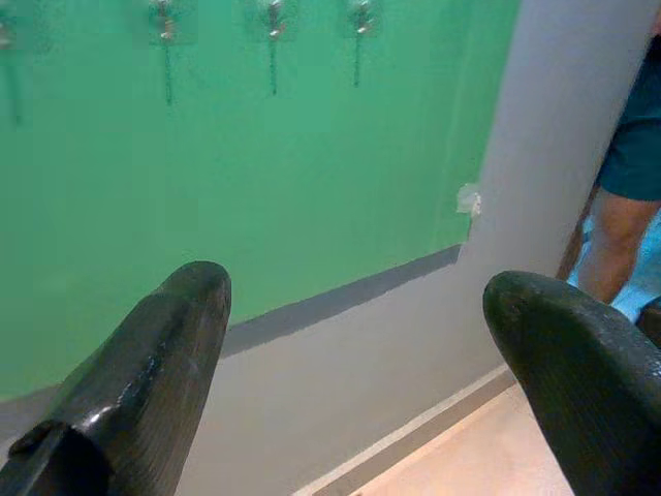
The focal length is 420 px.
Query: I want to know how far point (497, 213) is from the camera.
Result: 26.6 inches
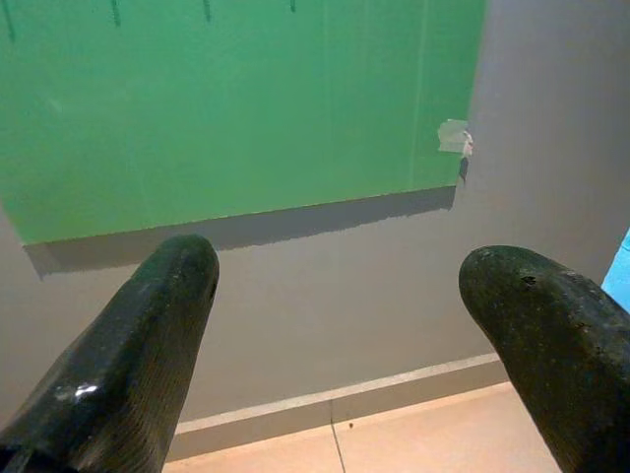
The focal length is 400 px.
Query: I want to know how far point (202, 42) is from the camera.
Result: 16.6 inches
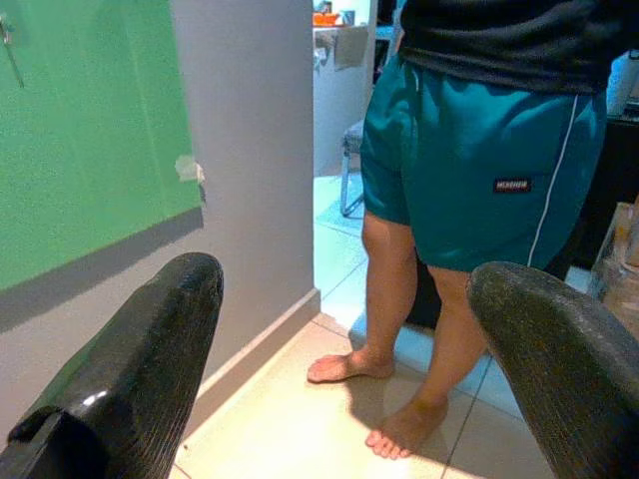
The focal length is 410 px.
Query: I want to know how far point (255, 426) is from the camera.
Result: 35.8 inches
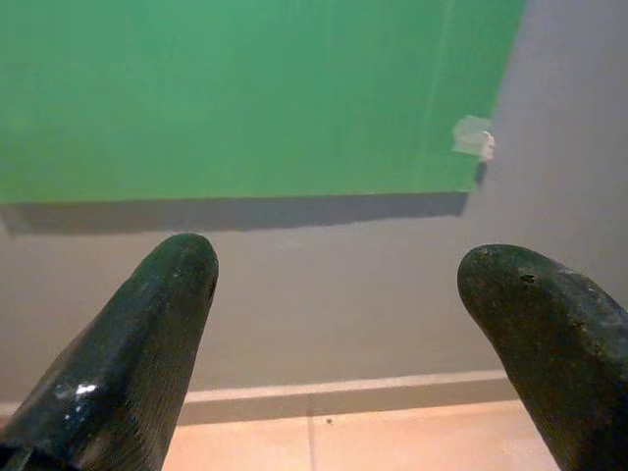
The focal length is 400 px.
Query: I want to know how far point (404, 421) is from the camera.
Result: 31.2 inches
